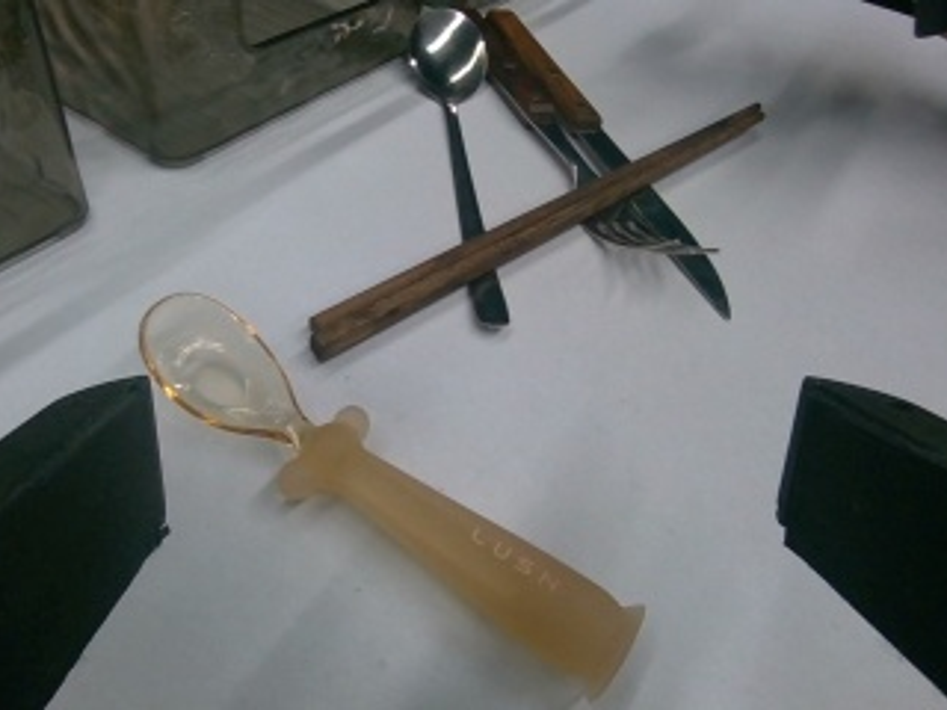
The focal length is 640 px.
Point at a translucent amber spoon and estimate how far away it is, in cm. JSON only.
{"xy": [214, 365], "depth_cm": 16.8}
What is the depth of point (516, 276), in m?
0.208
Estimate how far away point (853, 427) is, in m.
0.070
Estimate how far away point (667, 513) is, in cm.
15.9
